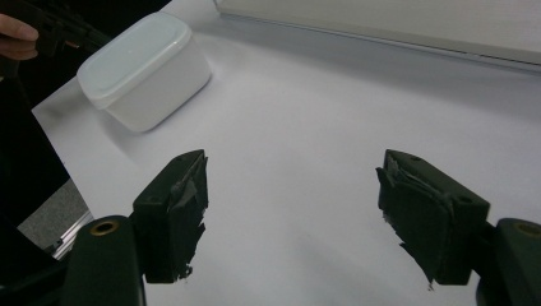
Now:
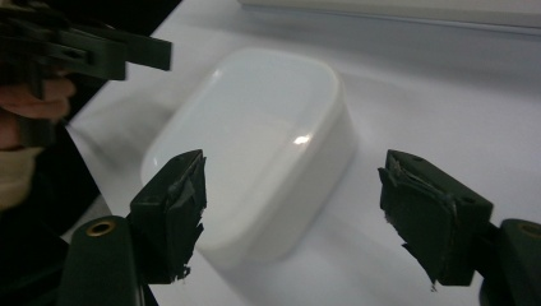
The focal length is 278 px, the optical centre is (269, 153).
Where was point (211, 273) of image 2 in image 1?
hidden
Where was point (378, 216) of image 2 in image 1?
[318, 179]
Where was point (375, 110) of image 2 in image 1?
[323, 101]
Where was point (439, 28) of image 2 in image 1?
[376, 44]
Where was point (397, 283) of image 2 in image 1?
[327, 227]
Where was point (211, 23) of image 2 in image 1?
[191, 26]
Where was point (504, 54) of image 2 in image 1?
[418, 65]
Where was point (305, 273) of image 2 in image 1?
[255, 225]
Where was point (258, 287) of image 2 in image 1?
[213, 239]
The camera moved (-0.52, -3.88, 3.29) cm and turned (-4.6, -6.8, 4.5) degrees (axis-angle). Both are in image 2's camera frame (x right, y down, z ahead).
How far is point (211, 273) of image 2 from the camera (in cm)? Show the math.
Same point in image 1: hidden, so can't triangulate
Estimated depth ~ 20.1 cm
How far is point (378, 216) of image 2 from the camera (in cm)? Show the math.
Same point in image 1: (318, 179)
Lens distortion: small
Without the rotation = (318, 179) rotated by (4.6, 6.8, -4.5) degrees = (354, 152)
Shift in y = 152 - 216 = -64 px
Pixels from centre = 152 - 153 = -1 px
Depth = (focal length * move down - pixels from centre * move ahead) / shift = (278 * (-3.88) - (-1) * 3.29) / (-64) = (-1078.64 - (-3.29)) / (-64) = -1075.35 / (-64) = 16.8 cm
